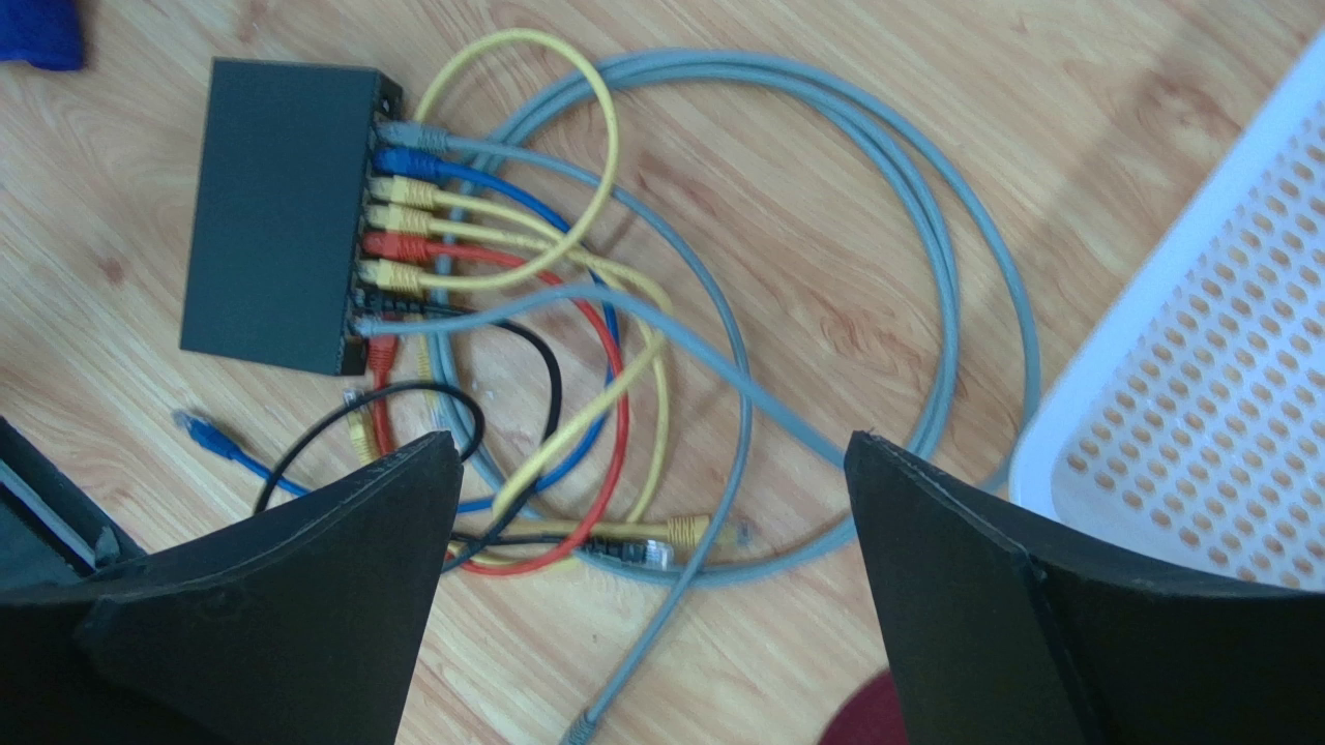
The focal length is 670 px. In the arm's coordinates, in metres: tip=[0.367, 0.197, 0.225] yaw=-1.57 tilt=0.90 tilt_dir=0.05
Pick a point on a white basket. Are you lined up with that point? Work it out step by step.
White basket: pixel (1171, 451)
Spot straight below the gripper: (682, 407)
Gap right in the image ≈ 0.241 m
Gap up in the image ≈ -0.023 m
Image right, in the arm's axes = (cos(yaw), sin(yaw)) = (cos(-1.57), sin(-1.57)) = (0.001, -1.000)
Image up, in the arm's axes = (-sin(yaw), cos(yaw)) = (1.000, 0.001)
Move = gap right · image right + gap up · image up = 0.241 · (0.001, -1.000) + (-0.023) · (1.000, 0.001) = (-0.023, -0.241) m
Target = tip + move = (0.367, 0.197) + (-0.023, -0.241) = (0.344, -0.044) m
Length of the move = √((-0.023)² + (-0.241)²) = 0.242 m
Lined up (within 0.02 m)? 0.242 ≥ 0.02, so no
